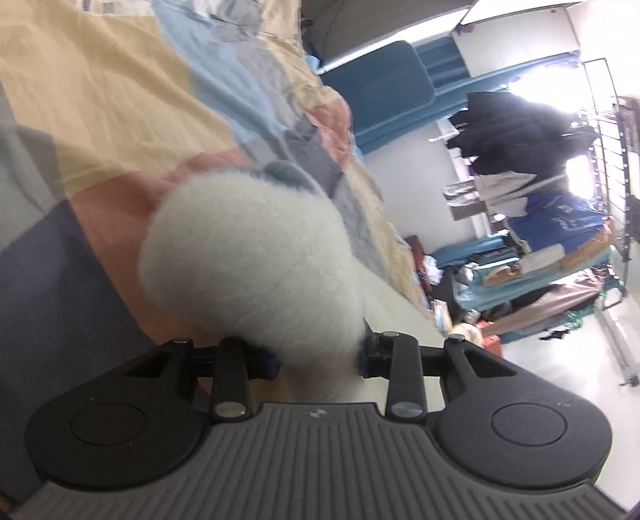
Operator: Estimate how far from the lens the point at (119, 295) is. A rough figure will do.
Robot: Around 15 centimeters.
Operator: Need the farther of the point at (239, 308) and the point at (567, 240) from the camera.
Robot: The point at (567, 240).
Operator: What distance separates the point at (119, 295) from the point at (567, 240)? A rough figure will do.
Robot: Around 172 centimeters.
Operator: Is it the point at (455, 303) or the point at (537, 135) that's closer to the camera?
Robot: The point at (537, 135).
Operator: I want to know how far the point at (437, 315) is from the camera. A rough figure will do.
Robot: Around 178 centimeters.
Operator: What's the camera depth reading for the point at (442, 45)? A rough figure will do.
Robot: Around 157 centimeters.
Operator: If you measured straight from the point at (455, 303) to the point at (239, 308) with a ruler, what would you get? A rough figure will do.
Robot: Around 211 centimeters.
